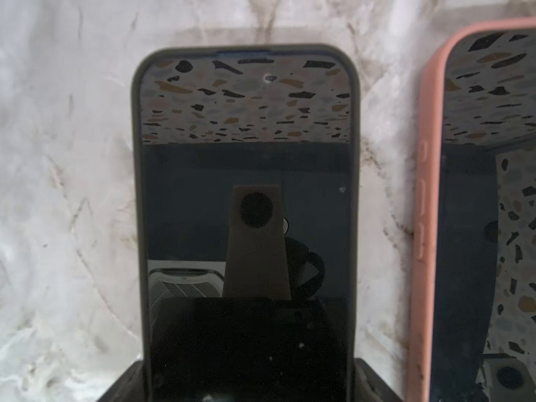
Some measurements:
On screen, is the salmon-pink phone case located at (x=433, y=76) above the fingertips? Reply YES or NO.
YES
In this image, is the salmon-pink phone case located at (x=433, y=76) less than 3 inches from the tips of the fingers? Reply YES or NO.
NO
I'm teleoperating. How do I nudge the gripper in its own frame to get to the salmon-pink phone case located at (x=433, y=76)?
right 2.3 inches, up 3.7 inches and forward 1.2 inches
